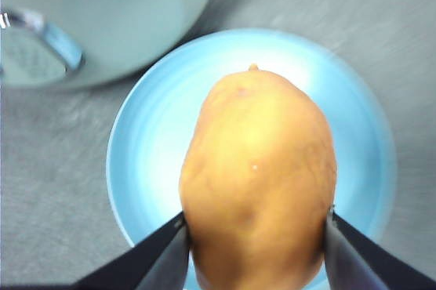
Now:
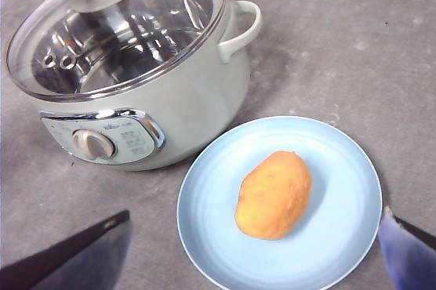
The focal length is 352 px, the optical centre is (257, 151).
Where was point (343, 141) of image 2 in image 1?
[346, 85]
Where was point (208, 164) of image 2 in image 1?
[154, 93]
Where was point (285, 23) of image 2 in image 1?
out of view
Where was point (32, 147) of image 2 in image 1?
out of view
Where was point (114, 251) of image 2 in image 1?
on the gripper
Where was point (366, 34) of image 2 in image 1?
out of view
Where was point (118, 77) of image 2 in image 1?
out of view
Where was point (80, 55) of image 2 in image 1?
out of view
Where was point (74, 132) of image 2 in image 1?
out of view
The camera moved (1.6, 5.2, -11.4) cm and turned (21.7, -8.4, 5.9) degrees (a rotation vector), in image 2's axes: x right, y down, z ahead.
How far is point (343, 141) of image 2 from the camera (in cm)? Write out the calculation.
Match in image 1: (346, 85)
Lens distortion: small
With the camera's turn undone = (346, 85) rotated by (-21.7, 8.4, -5.9) degrees = (403, 208)
Disparity in y = 208 − 141 = 67 px
Pixels from centre = 208 − 151 = 57 px
Depth = (focal length × move down − pixels from centre × move ahead) / disparity = (352 × 5.2 − 57 × (-11.4)) / 67 = (1830.4 − (-649.8)) / 67 = 2480.2 / 67 = 37.0 cm
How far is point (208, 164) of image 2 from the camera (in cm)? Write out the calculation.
Match in image 1: (154, 93)
Lens distortion: small
With the camera's turn undone = (154, 93) rotated by (-21.7, 8.4, -5.9) degrees = (209, 236)
Disparity in y = 236 − 164 = 72 px
Pixels from centre = 236 − 151 = 85 px
Depth = (focal length × move down − pixels from centre × move ahead) / disparity = (352 × 5.2 − 85 × (-11.4)) / 72 = (1830.4 − (-969)) / 72 = 2799.4 / 72 = 38.9 cm
